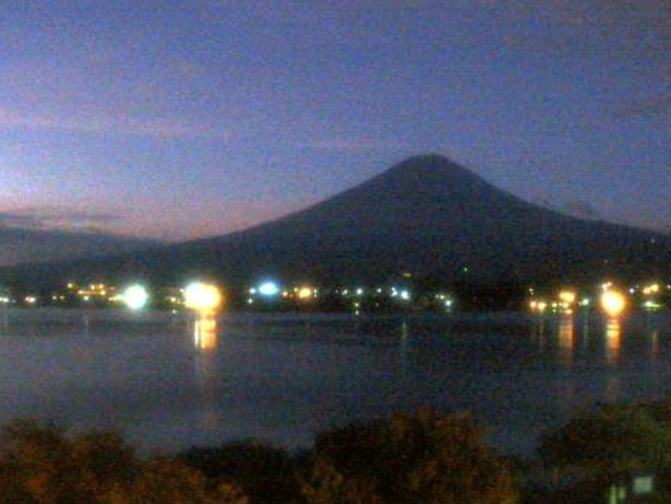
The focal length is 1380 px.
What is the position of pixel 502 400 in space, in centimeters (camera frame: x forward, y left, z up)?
(3952, -483, -427)

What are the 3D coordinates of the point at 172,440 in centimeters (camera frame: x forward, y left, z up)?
(2832, 334, -386)

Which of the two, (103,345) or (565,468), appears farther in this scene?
(103,345)

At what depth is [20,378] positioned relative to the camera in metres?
44.5

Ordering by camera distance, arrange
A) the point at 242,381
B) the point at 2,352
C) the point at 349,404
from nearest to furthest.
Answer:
the point at 349,404 → the point at 242,381 → the point at 2,352

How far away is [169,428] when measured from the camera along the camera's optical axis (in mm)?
31146

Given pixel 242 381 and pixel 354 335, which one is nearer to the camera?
pixel 242 381

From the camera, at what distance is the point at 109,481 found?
6.72 meters

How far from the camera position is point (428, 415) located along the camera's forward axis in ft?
27.9

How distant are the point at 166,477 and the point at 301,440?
21017mm

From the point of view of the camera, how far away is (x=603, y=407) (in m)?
16.6

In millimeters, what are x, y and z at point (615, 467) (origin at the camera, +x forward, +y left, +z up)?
(15560, -3194, -2454)

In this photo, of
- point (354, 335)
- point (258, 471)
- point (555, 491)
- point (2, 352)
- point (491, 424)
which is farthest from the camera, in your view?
point (354, 335)

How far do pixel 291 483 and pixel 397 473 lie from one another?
25.9 inches

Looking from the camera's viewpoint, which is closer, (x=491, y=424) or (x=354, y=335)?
(x=491, y=424)

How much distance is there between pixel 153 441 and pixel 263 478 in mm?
19742

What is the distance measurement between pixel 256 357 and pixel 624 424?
39946 mm

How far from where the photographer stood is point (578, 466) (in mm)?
16133

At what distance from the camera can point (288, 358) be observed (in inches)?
2099

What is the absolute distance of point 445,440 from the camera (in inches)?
325

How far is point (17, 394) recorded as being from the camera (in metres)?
39.4

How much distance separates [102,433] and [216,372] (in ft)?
133

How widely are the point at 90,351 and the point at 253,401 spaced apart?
19.0 meters
